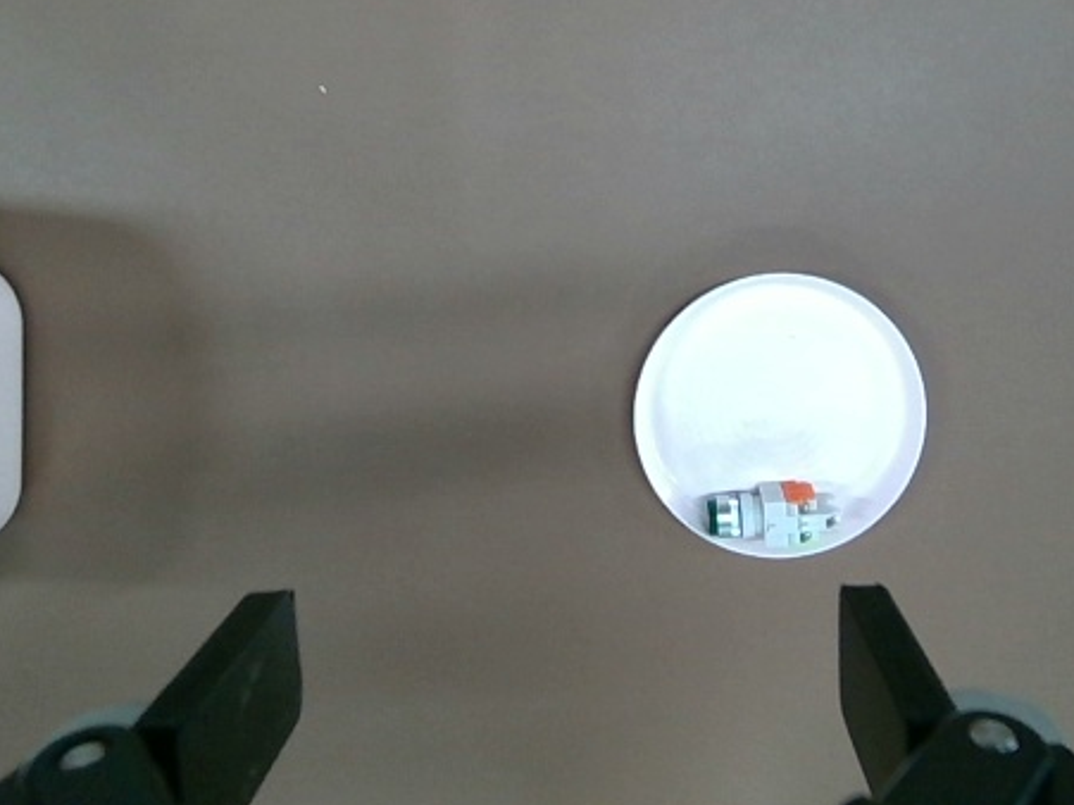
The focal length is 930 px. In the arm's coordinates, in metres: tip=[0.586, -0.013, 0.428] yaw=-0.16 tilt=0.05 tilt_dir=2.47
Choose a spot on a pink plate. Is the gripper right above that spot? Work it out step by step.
Pink plate: pixel (779, 365)
Where the gripper would land: (639, 303)
Offset right in the image ≈ 0.090 m
Offset up in the image ≈ -0.041 m
Image right, in the arm's axes = (cos(yaw), sin(yaw)) = (cos(-0.16), sin(-0.16)) = (0.987, -0.159)
Image up, in the arm's axes = (-sin(yaw), cos(yaw)) = (0.159, 0.987)
Move = offset right · image right + offset up · image up = 0.090 · (0.987, -0.159) + (-0.041) · (0.159, 0.987) = (0.082, -0.055) m
Target = tip + move = (0.586, -0.013) + (0.082, -0.055) = (0.668, -0.068) m
Distance to move = √(0.082² + (-0.055)²) = 0.099 m
Lined up (within 0.02 m)? 0.099 ≥ 0.02, so no
